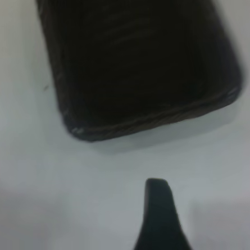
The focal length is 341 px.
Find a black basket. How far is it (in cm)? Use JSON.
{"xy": [137, 53], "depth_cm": 45.3}
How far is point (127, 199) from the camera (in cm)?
42.3
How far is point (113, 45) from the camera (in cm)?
46.2
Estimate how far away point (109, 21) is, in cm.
47.0
